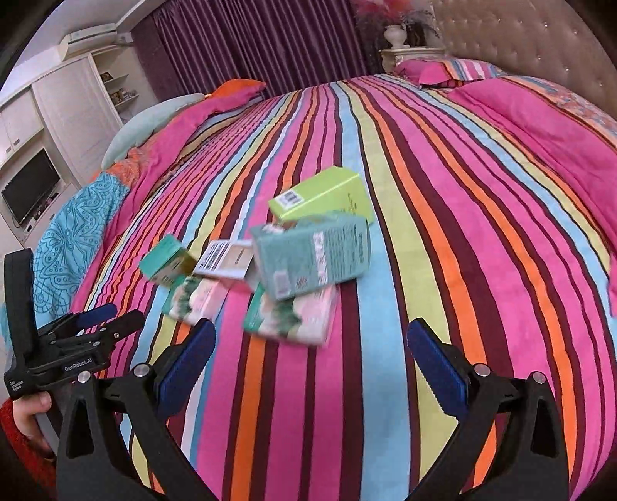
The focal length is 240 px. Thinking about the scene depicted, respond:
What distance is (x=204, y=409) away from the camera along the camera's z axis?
0.513ft

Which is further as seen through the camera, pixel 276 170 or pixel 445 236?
pixel 276 170

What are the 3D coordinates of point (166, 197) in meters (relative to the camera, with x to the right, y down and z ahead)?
(-0.372, -0.144, 0.507)

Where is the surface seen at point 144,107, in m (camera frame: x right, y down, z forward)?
(-2.150, -1.872, 2.010)

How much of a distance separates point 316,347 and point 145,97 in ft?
11.153

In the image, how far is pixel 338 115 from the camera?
0.529 m

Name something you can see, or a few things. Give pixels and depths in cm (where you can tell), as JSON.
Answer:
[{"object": "blue blanket", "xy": [66, 239]}, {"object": "TV", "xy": [31, 189]}, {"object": "teal box", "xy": [312, 258], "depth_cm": 17.0}, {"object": "bed", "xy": [385, 360], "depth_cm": 15.1}, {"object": "floral packet", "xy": [293, 314], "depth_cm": 17.3}, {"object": "pink duvet", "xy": [540, 127]}]

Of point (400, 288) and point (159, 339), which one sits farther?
point (159, 339)

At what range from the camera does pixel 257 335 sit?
0.642 ft

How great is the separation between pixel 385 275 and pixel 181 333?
0.219 meters

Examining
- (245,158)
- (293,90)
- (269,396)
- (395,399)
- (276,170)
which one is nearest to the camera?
(395,399)

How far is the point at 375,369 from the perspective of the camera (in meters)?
0.150

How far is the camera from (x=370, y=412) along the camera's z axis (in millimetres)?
130

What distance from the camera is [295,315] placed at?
0.566ft

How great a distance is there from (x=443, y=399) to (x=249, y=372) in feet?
0.505

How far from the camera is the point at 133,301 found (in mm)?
284

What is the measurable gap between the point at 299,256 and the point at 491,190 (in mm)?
252

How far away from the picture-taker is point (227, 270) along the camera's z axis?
0.217m
